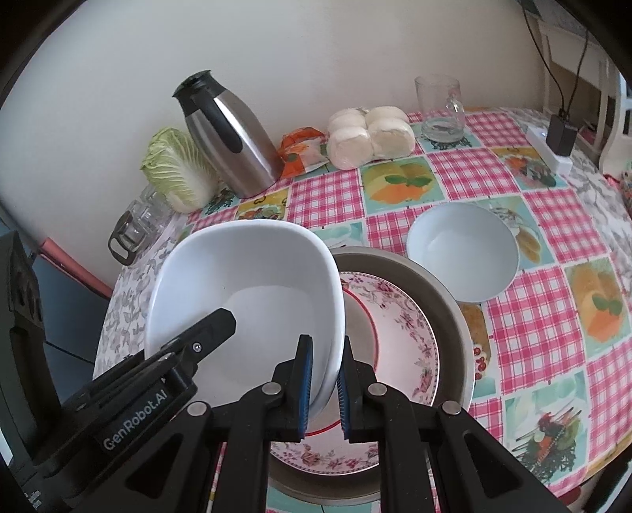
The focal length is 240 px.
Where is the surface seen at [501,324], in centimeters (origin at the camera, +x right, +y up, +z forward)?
(18.5, -4.7, 19.5)

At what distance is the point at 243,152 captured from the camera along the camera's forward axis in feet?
1.249

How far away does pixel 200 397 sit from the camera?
0.411ft

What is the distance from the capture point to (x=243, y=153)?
0.382 m

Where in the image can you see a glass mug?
[440,108]

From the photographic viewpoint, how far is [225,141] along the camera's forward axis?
313mm

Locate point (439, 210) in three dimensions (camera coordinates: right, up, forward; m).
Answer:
(0.126, 0.072, 0.227)

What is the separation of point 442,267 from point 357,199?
6.79 inches

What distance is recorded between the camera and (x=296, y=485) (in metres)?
0.140

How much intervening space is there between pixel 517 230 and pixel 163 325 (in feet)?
1.216

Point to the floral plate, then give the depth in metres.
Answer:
(403,328), 0.198 metres

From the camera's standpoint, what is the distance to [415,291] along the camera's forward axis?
0.191m

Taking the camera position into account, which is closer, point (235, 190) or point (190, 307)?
point (190, 307)

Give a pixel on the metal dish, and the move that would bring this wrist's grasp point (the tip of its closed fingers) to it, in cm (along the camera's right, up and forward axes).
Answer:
(450, 299), offset (10.1, 2.0, 4.1)

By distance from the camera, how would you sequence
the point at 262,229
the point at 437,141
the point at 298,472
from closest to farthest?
1. the point at 262,229
2. the point at 298,472
3. the point at 437,141

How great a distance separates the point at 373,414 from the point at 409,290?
142 millimetres

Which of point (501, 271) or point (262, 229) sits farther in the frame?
point (501, 271)

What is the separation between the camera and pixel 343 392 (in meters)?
0.080

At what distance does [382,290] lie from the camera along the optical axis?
0.210 m

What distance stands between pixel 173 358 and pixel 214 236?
72mm

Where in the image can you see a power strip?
(551, 148)
